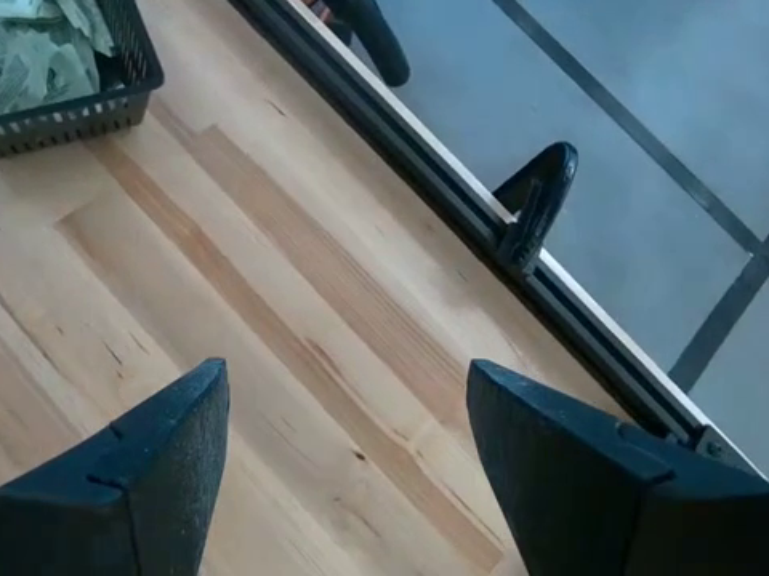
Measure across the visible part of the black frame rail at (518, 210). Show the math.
Actual span ≈ 8.1 cm
Edge pixels: (475, 253), (574, 157)
Span in the image = sqrt((574 - 475)^2 + (253 - 157)^2) = 138 px
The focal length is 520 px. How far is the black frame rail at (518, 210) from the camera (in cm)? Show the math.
Depth = focal length * actual span / span in the image = 520 * 8.1 / 138 = 30.5 cm
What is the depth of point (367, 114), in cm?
33.3
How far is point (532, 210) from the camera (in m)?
0.319
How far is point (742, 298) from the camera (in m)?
1.536
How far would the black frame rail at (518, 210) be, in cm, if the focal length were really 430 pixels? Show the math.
Depth = focal length * actual span / span in the image = 430 * 8.1 / 138 = 25.2 cm
